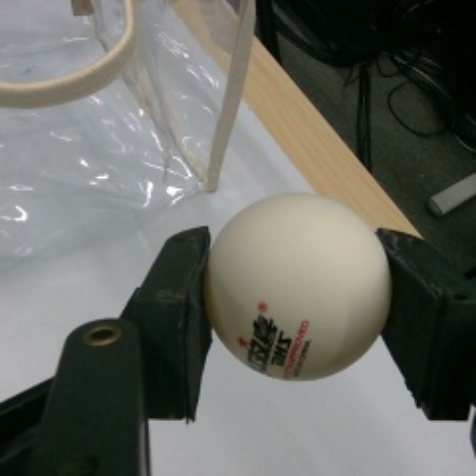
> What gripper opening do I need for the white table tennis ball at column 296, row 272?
1.4 in.
